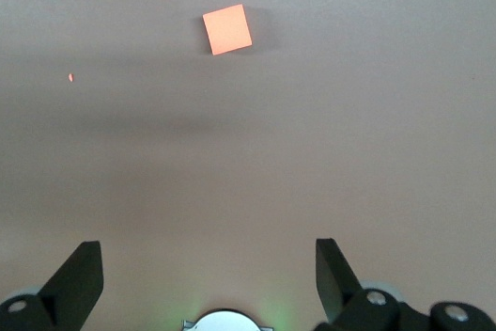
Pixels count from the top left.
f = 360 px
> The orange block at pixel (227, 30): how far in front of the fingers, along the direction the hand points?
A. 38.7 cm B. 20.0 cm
A.
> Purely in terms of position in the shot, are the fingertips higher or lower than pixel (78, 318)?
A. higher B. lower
A.
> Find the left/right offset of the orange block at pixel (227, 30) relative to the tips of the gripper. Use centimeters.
0.6 cm right
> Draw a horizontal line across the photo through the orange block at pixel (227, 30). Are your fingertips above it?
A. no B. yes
A.
